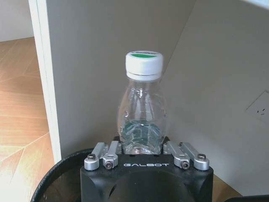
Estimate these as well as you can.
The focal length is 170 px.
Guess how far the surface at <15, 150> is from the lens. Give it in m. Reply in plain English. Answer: Close to 0.650 m.
